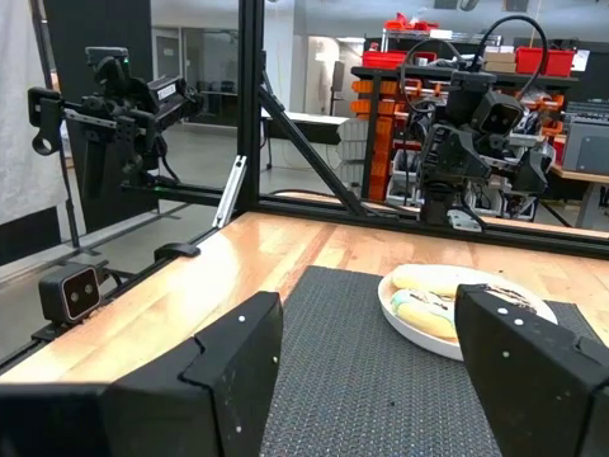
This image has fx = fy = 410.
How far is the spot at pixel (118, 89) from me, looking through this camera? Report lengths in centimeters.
It's roughly 71.2cm from the lens.

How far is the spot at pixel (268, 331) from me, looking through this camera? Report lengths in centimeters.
It's roughly 8.7cm from the lens.

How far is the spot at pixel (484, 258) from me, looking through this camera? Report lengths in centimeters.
It's roughly 64.3cm from the lens.

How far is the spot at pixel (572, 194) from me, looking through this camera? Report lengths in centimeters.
It's roughly 244.9cm from the lens.

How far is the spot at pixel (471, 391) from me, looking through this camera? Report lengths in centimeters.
It's roughly 35.1cm from the lens.

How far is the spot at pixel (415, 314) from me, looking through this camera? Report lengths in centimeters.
It's roughly 43.0cm from the lens.

